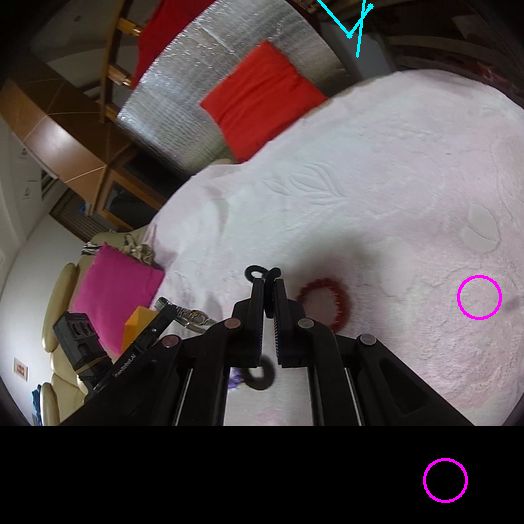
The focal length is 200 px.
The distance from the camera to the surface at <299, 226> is 10.5 inches.
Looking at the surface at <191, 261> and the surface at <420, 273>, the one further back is the surface at <191, 261>.
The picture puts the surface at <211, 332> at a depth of 2.7 inches.
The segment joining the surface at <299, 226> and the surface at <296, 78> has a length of 23.4 inches.
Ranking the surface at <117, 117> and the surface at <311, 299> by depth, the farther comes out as the surface at <117, 117>.
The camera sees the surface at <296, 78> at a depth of 21.5 inches.
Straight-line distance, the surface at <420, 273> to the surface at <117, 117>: 48.4 inches.
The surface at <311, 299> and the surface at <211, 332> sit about 5.8 inches from each other.
